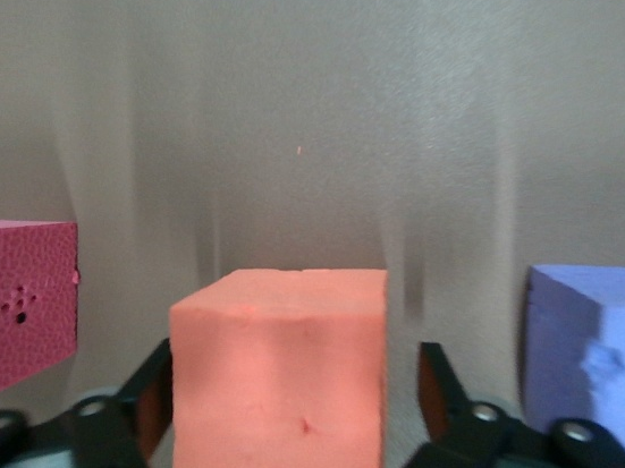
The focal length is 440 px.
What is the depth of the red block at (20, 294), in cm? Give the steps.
Physical size: about 6.1 cm
Edges: (20, 221), (20, 380)
Size in pixels = 380 - 221 = 159 px
Distance from the camera = focal length * physical size / size in pixels = 440 * 6.1 / 159 = 16.9 cm
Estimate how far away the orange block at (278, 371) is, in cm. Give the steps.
Physical size: about 6.2 cm
Edges: (174, 371), (385, 371)
Size in pixels = 385 - 174 = 211 px
Distance from the camera = focal length * physical size / size in pixels = 440 * 6.2 / 211 = 12.9 cm
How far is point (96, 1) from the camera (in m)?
0.190
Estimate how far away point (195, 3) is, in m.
0.184
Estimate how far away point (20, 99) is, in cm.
19.6
